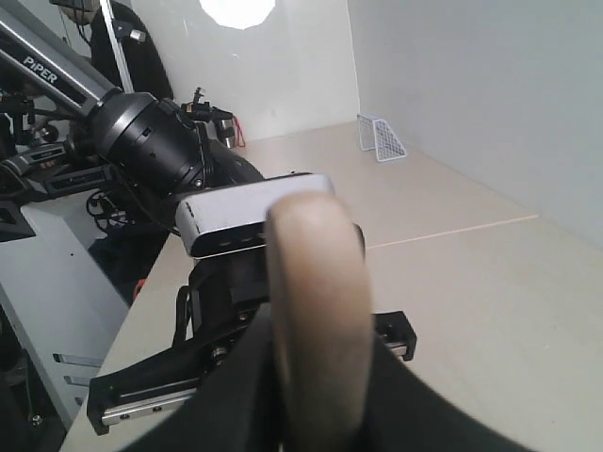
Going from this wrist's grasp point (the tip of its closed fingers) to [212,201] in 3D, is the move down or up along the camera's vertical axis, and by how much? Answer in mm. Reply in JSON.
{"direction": "up", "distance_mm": 36}

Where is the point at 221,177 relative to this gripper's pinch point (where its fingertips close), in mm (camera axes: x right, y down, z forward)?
(-54, -54, 194)

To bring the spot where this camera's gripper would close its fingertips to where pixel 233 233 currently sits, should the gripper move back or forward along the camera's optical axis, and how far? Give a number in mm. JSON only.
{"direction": "forward", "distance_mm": 86}

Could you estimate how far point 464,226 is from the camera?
842 mm

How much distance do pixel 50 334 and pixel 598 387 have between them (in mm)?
1348

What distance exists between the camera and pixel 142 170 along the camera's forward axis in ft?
1.07

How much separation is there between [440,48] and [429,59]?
0.275 feet

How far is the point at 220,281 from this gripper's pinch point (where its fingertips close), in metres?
0.12

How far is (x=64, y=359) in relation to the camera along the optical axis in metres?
1.38

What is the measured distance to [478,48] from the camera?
93.9 centimetres

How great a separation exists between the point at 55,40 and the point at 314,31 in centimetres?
192.4

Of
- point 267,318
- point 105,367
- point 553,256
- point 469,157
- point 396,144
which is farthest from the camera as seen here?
point 396,144

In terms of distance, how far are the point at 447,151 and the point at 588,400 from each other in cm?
85.2

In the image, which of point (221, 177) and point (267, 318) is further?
point (221, 177)

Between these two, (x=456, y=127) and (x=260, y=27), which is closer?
(x=456, y=127)

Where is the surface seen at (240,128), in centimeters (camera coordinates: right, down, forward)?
(-28.4, -38.3, 223.1)

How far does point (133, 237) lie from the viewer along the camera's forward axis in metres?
1.24

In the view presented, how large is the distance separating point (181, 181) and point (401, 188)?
0.86m

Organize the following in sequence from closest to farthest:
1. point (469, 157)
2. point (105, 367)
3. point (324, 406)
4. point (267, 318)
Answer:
point (324, 406) → point (267, 318) → point (105, 367) → point (469, 157)

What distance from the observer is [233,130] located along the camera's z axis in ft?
7.25

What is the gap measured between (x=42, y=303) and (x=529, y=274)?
48.65 inches

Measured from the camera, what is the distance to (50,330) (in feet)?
4.37

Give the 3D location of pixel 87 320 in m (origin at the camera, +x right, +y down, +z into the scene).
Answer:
(-0.617, 0.327, 1.359)

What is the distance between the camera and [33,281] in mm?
1282

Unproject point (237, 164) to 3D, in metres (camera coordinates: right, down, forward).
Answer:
(-0.043, -0.030, 0.323)

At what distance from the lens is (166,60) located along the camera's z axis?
2119 mm

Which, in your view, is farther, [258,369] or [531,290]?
[531,290]
